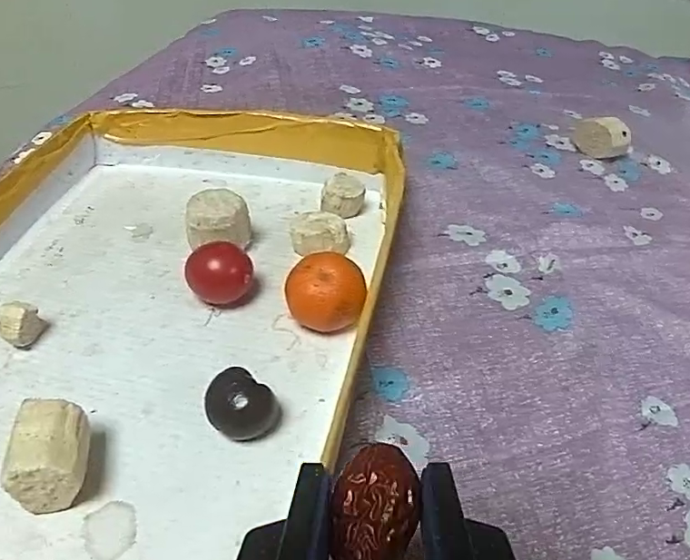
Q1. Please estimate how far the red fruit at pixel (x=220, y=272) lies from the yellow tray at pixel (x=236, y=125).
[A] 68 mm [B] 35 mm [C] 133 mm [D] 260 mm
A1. C

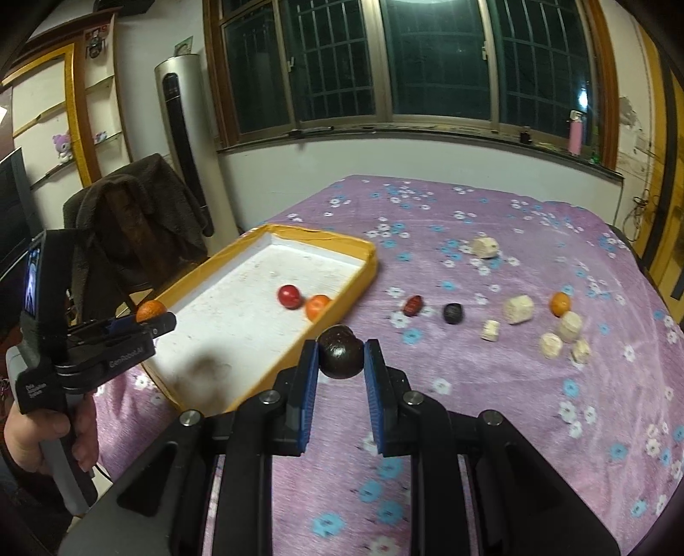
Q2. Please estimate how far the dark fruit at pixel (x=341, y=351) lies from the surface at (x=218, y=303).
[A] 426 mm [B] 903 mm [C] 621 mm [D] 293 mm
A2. D

